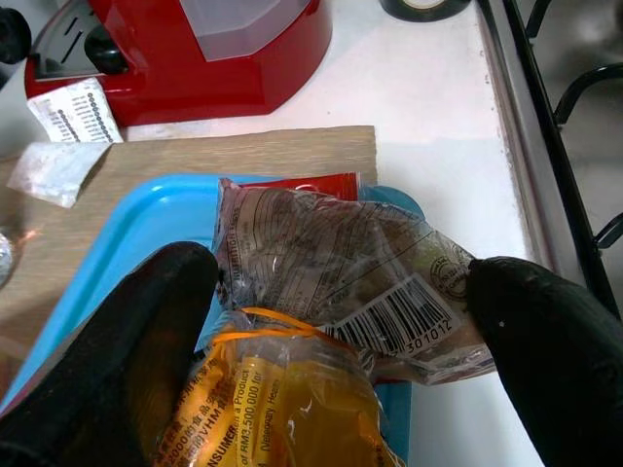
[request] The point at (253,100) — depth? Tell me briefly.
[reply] The depth at the point at (253,100) is 30.7 cm.
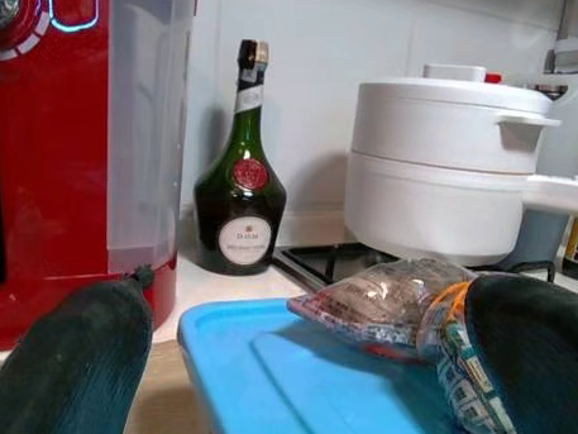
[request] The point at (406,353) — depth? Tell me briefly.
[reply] The depth at the point at (406,353) is 20.3 cm.
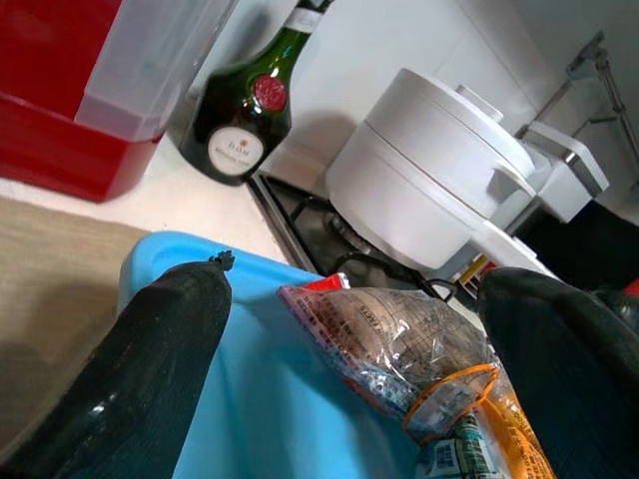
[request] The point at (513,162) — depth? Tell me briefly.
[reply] The depth at the point at (513,162) is 40.6 cm.
